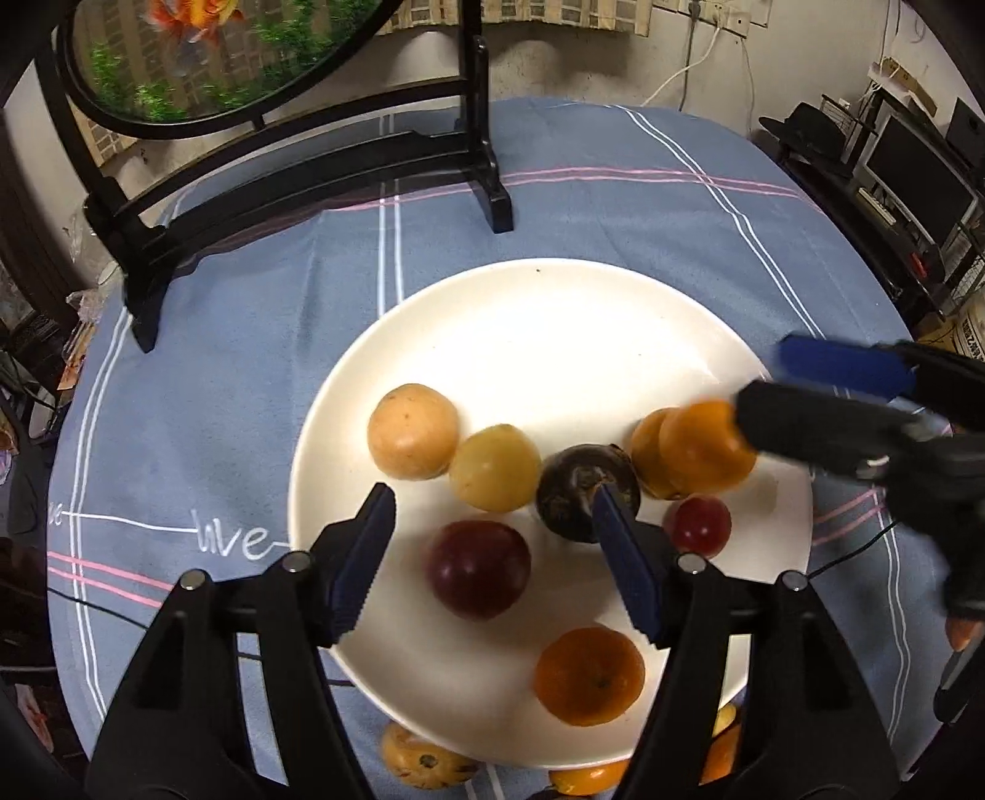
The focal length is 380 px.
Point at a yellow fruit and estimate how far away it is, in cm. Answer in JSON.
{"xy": [494, 468], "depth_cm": 14.8}
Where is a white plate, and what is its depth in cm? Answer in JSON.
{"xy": [616, 295], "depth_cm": 20.6}
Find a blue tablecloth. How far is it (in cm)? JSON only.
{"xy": [616, 202], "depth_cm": 28.0}
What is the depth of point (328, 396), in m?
0.169
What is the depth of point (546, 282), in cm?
20.9
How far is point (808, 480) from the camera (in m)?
0.140
